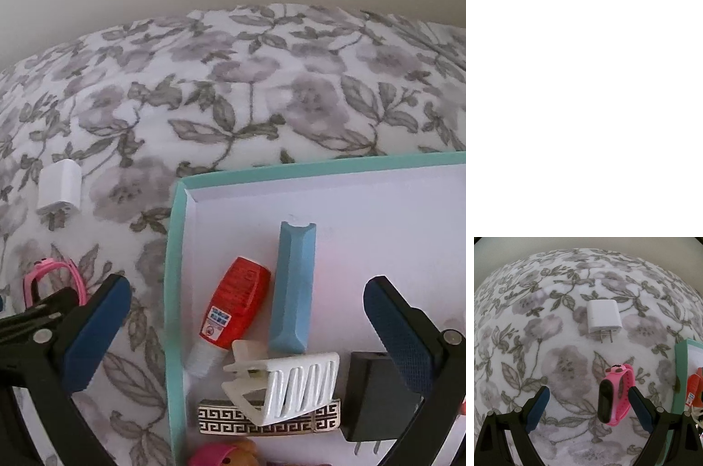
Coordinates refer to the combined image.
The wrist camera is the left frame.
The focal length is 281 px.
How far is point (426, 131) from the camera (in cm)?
20.4
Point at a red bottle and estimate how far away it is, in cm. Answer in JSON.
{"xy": [235, 307], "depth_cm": 14.2}
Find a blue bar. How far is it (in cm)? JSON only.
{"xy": [292, 284], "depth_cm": 12.4}
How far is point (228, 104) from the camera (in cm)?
23.1
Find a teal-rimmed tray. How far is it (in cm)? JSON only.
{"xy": [176, 284], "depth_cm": 15.3}
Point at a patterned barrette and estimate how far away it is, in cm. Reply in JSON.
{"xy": [221, 418], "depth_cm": 11.7}
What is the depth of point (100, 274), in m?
0.182
